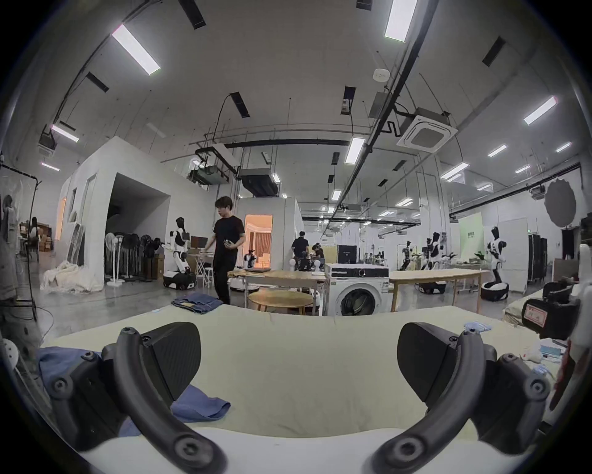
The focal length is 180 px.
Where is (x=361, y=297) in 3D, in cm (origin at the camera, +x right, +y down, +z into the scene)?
(61.9, 56.4, 153.4)

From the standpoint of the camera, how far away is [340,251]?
8.17 m

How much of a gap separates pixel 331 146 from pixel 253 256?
213.80 inches

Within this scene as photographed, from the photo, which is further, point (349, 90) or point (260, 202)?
point (260, 202)

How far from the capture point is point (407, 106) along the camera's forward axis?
3.41 metres

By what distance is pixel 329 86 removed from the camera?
3486 mm

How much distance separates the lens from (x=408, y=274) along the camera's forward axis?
5.920ft

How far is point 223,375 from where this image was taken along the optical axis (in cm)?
38.1

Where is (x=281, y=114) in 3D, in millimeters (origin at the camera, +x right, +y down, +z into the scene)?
(-458, -3923, 4739)

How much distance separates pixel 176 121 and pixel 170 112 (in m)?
0.51

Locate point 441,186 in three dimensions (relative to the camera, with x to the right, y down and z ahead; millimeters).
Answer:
(5882, -2080, 5340)

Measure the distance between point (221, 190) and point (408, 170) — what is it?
8.44 m

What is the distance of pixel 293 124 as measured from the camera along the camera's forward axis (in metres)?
5.17

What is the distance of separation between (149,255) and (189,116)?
15.299 feet

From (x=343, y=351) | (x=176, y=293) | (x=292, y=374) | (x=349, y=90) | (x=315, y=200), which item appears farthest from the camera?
(x=315, y=200)

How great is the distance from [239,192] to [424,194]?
751.1 centimetres

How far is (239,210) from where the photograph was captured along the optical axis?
263.54 inches

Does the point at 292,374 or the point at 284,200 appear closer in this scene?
the point at 292,374

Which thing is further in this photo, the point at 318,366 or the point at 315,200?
the point at 315,200

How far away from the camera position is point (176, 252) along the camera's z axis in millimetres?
3160

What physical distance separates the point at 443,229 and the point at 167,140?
11.60 metres

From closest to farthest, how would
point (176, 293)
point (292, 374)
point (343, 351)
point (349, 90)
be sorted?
point (292, 374)
point (343, 351)
point (176, 293)
point (349, 90)

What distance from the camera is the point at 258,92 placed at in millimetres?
3764
